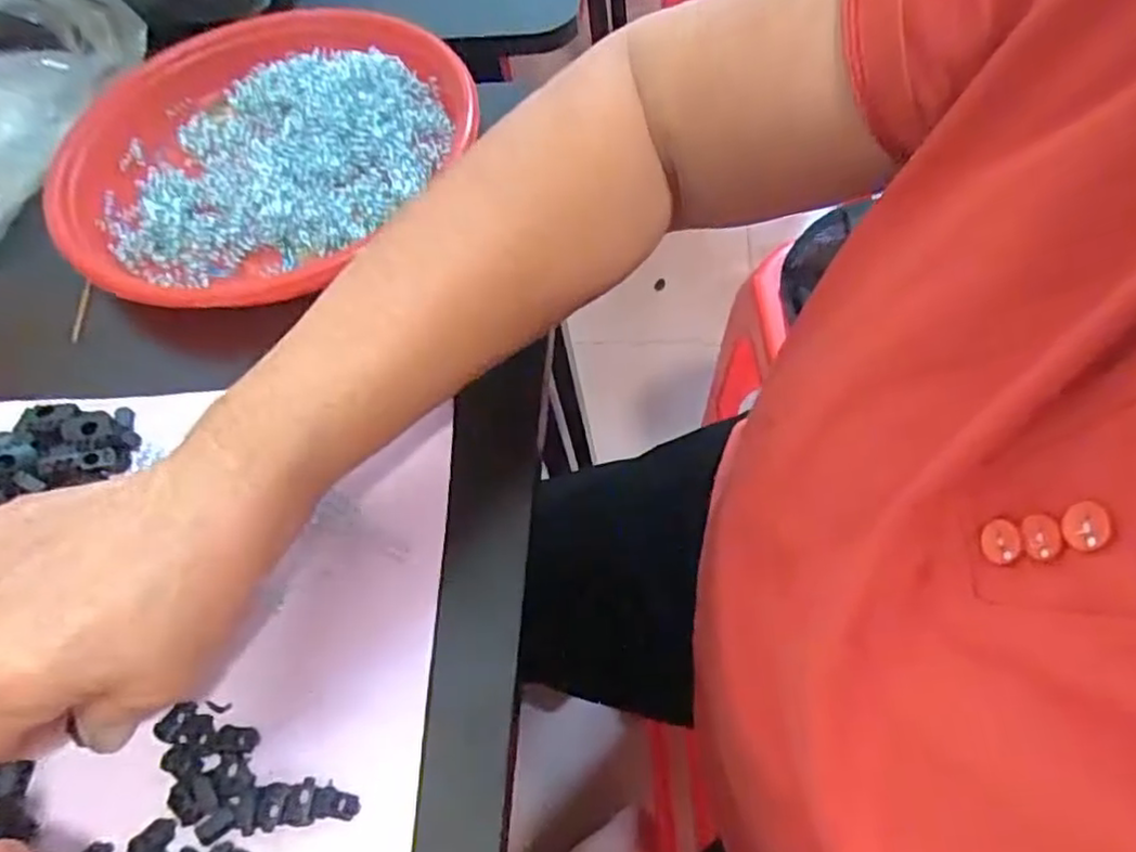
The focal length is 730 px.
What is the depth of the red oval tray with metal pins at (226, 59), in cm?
42.9
